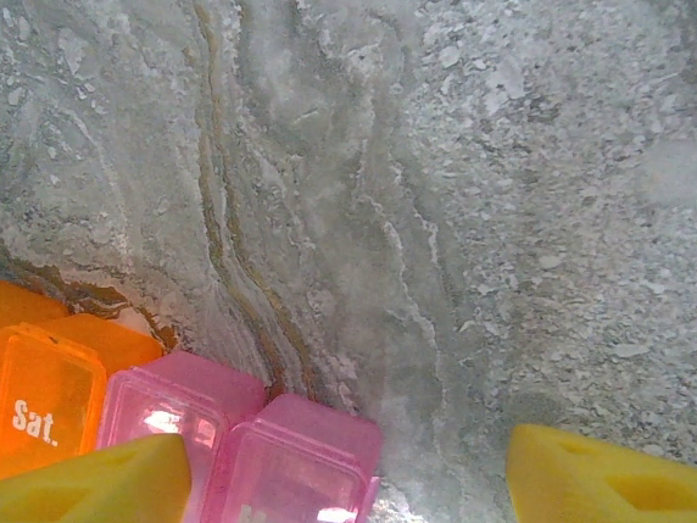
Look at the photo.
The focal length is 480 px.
Q1. What is the distance between the camera and pixel x=633, y=233?
(a) 9.1 centimeters (b) 27.4 centimeters (c) 15.8 centimeters
A1. (a) 9.1 centimeters

Q2. How far is pixel x=183, y=157 from me, looking through this camera?
(a) 11.3 centimeters (b) 17.1 centimeters
A2. (a) 11.3 centimeters

Q3. I'm checking: pixel x=570, y=246 further than 20 centimeters from the camera?
(a) Yes (b) No
A3. (b) No

